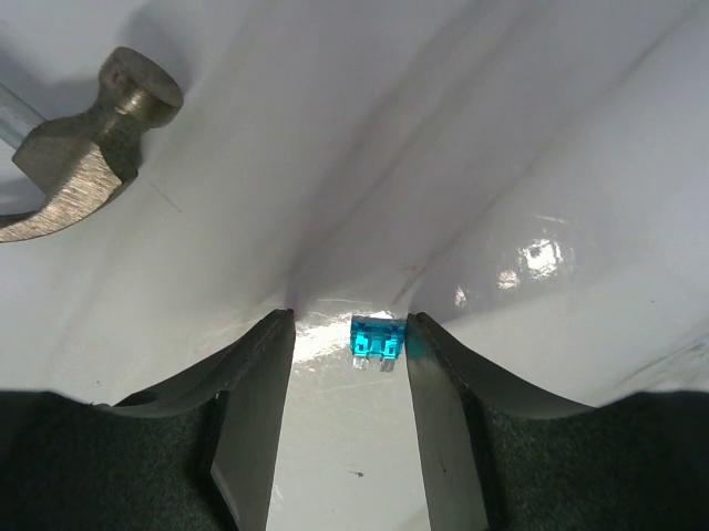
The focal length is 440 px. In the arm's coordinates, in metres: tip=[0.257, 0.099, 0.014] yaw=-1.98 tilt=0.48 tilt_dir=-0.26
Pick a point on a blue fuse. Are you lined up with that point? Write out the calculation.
Blue fuse: pixel (374, 337)
Spot straight below the gripper: (341, 316)
Offset right in the picture ≈ 0.011 m
Offset up in the picture ≈ -0.006 m
Picture right, in the arm's axes = (cos(yaw), sin(yaw)) = (cos(-1.98), sin(-1.98)) = (-0.398, -0.917)
Picture up, in the arm's axes = (-sin(yaw), cos(yaw)) = (0.917, -0.398)
Move = offset right × picture right + offset up × picture up = 0.011 × (-0.398, -0.917) + (-0.006) × (0.917, -0.398) = (-0.010, -0.008) m
New position = tip + move = (0.257, 0.099) + (-0.010, -0.008) = (0.247, 0.091) m
Distance to move = √((-0.010)² + (-0.008)²) = 0.013 m
Lined up (within 0.02 m)? 0.013 < 0.02, so yes
